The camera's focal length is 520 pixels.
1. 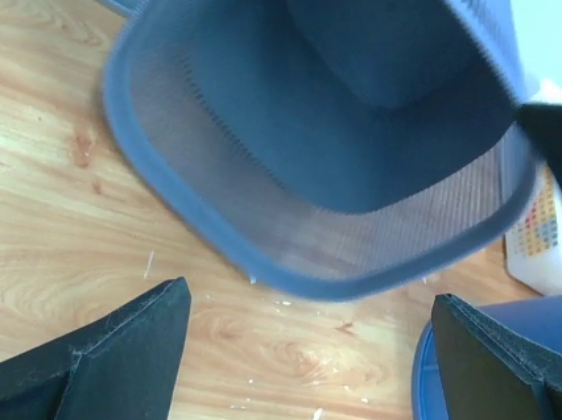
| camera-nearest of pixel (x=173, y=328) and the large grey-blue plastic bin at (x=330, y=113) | pixel (x=173, y=328) |
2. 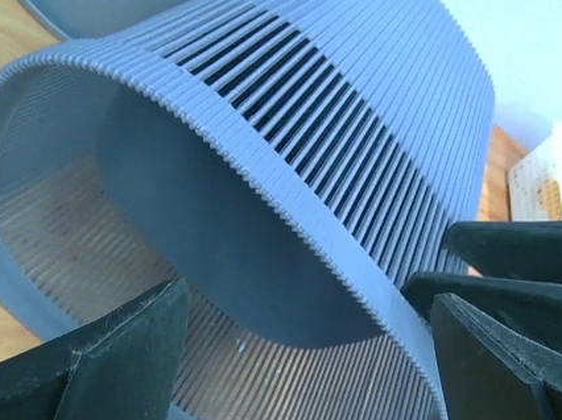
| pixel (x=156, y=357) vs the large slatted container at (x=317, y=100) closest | pixel (x=156, y=357) |
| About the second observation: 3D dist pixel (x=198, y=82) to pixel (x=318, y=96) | 61 mm |
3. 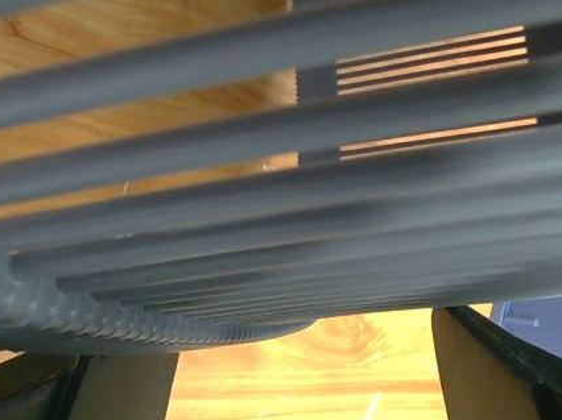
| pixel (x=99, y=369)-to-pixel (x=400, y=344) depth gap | 229 mm |
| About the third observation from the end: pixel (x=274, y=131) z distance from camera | 455 mm |
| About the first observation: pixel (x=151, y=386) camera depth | 118 mm |
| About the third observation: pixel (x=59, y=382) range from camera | 79 mm |
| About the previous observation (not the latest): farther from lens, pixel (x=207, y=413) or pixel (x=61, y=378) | pixel (x=207, y=413) |
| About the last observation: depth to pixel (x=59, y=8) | 191 mm |
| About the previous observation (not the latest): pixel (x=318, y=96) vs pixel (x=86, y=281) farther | pixel (x=86, y=281) |
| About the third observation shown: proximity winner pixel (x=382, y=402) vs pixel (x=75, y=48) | pixel (x=75, y=48) |
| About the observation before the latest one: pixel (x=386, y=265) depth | 200 mm |
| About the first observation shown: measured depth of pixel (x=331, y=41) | 460 mm |
